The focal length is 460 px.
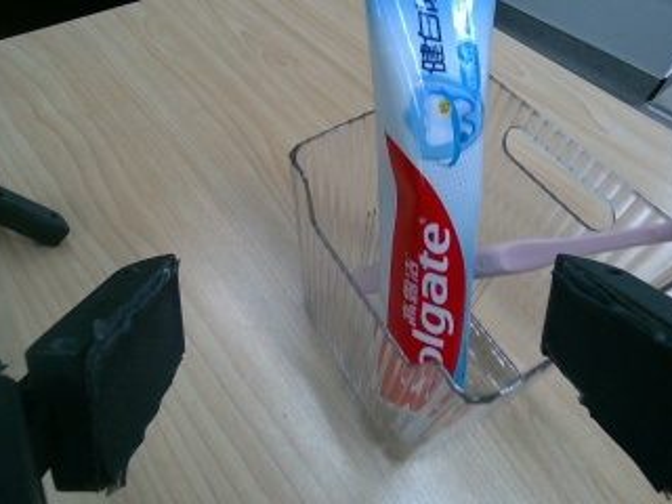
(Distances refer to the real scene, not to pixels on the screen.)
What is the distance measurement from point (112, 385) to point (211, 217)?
227 millimetres

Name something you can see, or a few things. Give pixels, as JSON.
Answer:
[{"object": "clear plastic bin", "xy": [330, 211]}]

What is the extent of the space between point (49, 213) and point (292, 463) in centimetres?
18.8

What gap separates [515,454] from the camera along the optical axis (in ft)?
0.695

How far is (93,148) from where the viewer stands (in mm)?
314

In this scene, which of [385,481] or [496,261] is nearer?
[496,261]

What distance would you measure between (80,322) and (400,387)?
0.389 ft

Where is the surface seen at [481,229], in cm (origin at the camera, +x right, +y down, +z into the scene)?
(6.9, -1.0, 21.8)

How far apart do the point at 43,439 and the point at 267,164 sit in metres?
0.266

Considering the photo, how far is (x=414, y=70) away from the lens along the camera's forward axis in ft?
0.500

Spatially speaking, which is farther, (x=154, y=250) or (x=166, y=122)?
(x=166, y=122)

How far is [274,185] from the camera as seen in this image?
0.302 metres

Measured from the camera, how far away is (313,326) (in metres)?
0.243

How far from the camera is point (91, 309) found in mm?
71

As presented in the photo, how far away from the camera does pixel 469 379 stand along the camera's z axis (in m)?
0.231

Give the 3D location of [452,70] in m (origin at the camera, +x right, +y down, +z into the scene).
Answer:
(0.039, -0.061, 0.155)

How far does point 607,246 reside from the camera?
15.6 centimetres

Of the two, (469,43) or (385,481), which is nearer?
(469,43)
